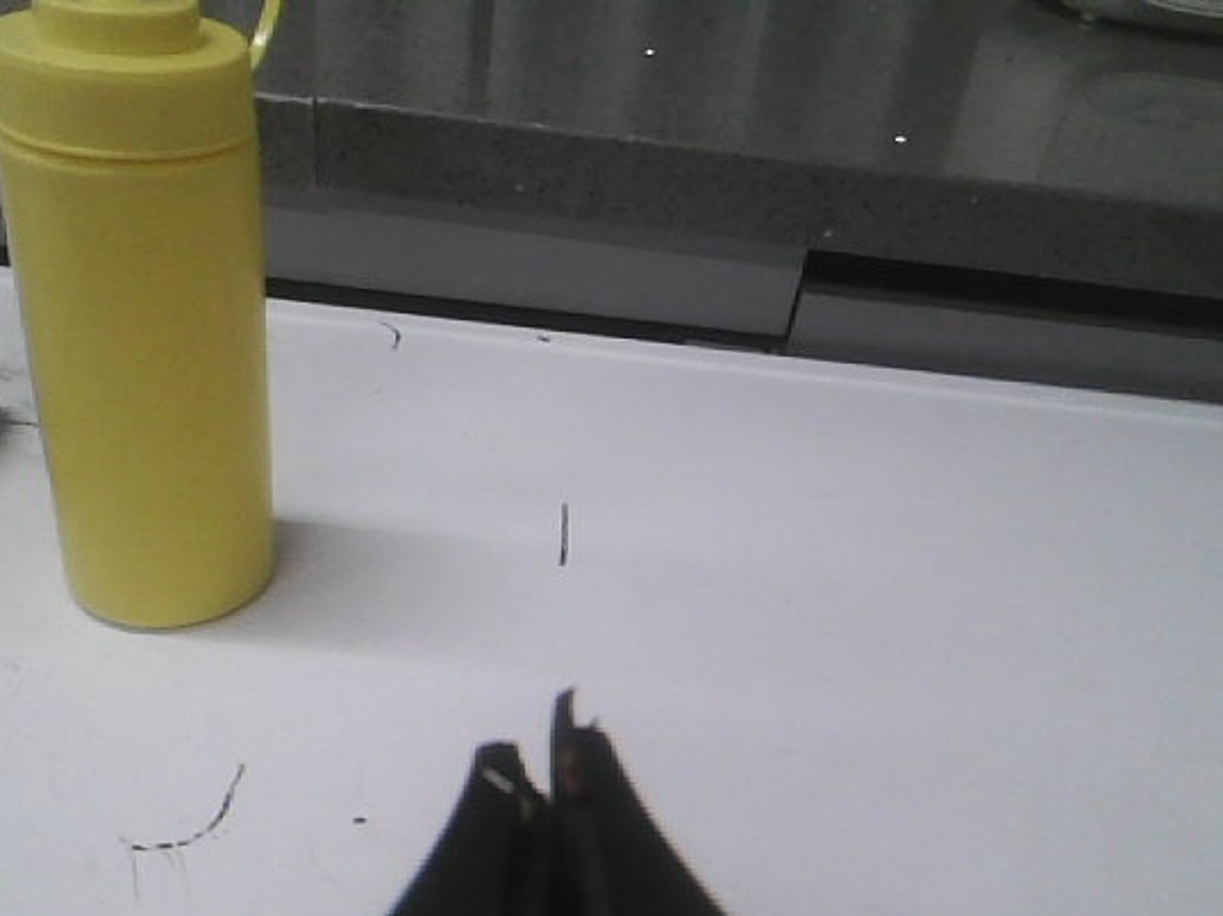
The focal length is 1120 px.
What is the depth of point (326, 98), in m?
0.479
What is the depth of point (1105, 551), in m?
0.426
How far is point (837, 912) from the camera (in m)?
0.279
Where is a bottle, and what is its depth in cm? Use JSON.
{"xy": [126, 142], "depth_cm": 25.7}
